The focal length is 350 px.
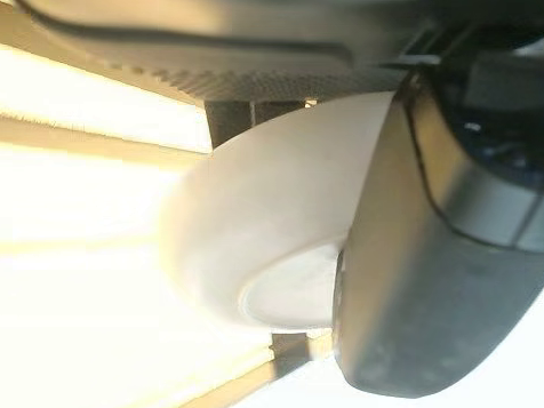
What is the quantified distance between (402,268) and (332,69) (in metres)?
0.039

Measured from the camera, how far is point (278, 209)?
0.321 ft

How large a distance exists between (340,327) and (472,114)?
0.066 metres

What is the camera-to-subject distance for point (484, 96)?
0.046m

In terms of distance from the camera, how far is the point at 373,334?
78mm

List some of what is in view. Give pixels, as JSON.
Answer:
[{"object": "plate", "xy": [272, 248]}]

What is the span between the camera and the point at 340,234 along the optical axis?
3.71 inches

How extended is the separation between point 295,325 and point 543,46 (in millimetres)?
126

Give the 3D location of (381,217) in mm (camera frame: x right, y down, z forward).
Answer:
(21, 3, 66)

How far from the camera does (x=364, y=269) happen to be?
0.076 meters

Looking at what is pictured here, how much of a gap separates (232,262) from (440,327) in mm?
63

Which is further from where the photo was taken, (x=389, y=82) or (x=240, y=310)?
(x=240, y=310)

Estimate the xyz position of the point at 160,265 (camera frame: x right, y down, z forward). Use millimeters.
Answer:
(-37, 21, 127)

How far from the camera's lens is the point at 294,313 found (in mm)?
139

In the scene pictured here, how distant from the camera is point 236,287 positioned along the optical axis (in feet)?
0.380

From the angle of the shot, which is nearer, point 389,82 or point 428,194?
point 428,194

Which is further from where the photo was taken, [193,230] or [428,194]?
[193,230]

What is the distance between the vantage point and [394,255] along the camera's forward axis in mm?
62
